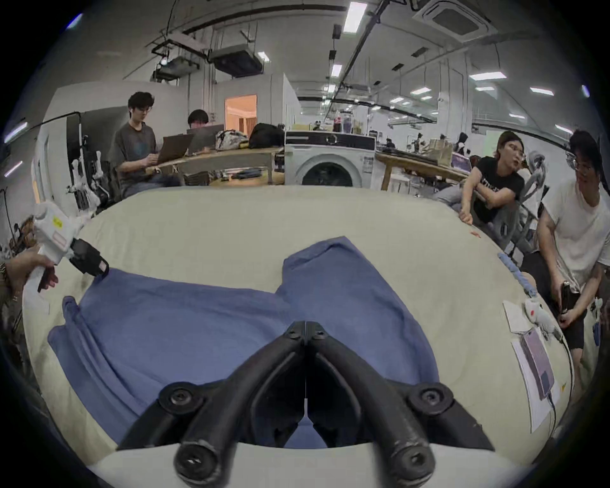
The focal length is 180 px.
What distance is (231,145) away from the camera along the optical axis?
3.348ft

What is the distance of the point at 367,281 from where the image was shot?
0.893 ft

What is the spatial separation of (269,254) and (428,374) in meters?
0.335

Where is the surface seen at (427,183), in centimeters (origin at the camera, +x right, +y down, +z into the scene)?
(318.7, -159.0, 384.6)

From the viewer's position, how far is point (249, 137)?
1.085 metres

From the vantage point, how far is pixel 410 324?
20.2cm

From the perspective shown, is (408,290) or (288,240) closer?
(408,290)

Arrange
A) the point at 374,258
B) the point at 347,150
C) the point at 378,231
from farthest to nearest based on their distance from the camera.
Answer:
the point at 347,150 → the point at 378,231 → the point at 374,258

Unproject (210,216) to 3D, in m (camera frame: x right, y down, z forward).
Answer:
(-0.298, -0.087, 0.520)

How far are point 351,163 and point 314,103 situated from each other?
24.147 ft

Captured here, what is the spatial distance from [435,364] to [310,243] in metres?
0.325

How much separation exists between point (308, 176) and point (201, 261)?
0.982m

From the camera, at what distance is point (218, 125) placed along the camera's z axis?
1132mm

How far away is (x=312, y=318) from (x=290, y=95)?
7.401 m

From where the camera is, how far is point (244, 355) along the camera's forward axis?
177mm

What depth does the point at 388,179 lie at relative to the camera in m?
1.148

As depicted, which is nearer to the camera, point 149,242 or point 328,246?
point 328,246

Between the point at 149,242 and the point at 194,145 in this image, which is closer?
the point at 149,242

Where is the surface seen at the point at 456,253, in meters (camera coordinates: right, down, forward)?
(0.416, 0.025, 0.381)

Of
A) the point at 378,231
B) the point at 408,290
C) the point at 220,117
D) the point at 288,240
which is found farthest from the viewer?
the point at 220,117

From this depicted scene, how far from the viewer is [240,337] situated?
197 millimetres

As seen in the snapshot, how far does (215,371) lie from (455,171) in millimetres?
1689

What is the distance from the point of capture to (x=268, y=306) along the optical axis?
24.2 cm
